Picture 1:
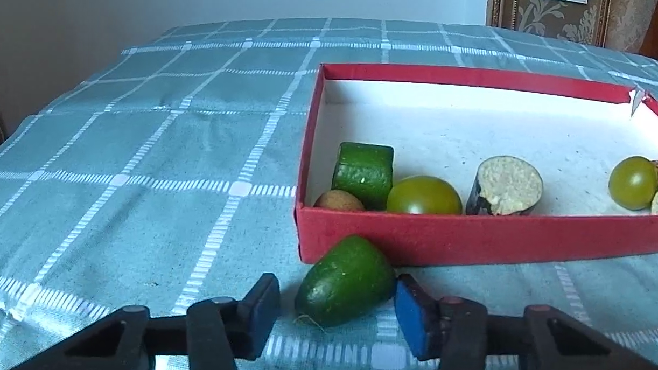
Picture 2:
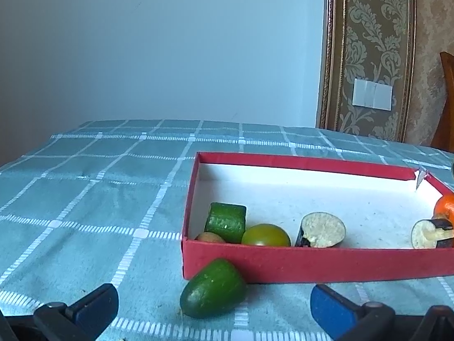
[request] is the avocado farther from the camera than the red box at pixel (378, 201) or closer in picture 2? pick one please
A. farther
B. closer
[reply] B. closer
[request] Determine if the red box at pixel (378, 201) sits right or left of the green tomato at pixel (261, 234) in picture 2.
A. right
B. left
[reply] A. right
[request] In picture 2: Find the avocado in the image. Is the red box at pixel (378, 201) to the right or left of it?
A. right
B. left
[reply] A. right
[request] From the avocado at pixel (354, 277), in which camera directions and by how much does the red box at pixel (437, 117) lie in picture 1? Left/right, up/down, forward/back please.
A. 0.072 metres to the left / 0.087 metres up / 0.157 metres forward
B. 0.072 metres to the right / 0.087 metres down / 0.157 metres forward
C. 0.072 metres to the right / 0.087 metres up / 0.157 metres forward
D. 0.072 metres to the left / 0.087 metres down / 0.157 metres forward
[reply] C. 0.072 metres to the right / 0.087 metres up / 0.157 metres forward
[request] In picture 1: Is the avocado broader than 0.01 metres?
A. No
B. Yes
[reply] B. Yes
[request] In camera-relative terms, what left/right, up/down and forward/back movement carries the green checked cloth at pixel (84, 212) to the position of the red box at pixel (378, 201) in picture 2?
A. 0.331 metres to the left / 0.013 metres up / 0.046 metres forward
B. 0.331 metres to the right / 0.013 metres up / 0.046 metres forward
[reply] B. 0.331 metres to the right / 0.013 metres up / 0.046 metres forward
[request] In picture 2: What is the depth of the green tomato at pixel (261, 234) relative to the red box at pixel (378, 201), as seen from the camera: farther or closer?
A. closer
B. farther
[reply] A. closer
